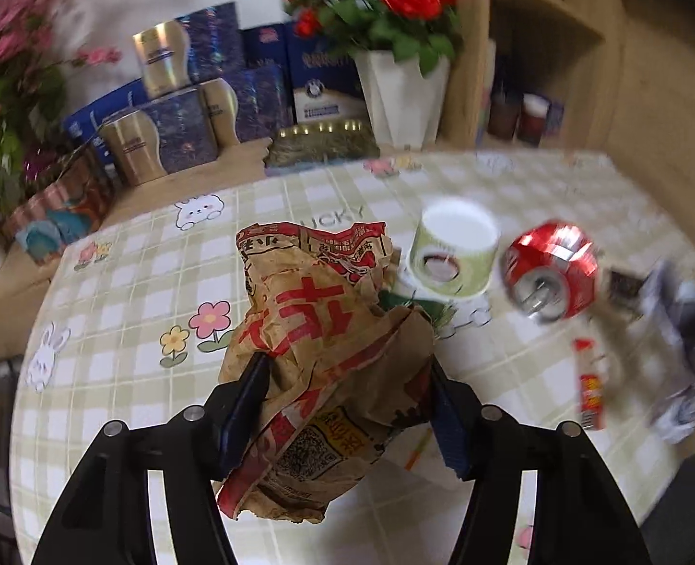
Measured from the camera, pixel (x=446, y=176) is 38.3 centimetres away.
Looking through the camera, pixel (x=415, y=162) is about 41.1 centimetres away.
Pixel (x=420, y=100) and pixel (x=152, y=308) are 48.8 centimetres apart.
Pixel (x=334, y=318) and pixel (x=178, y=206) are 36.8 centimetres apart.
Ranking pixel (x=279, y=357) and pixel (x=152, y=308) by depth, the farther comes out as pixel (x=152, y=308).
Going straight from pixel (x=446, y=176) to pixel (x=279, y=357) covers 37.2 centimetres.
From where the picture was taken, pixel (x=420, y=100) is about 41.6 centimetres away.
